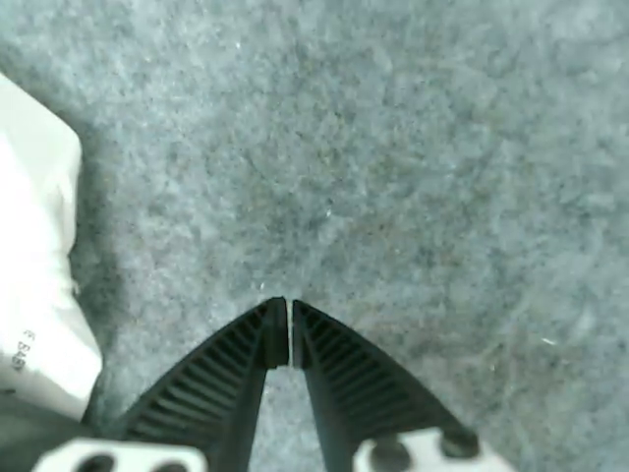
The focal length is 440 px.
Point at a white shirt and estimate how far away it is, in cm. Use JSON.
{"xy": [34, 285], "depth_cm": 11.0}
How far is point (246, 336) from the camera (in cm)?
10.9
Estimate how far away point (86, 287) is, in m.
0.13
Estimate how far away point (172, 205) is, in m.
0.12
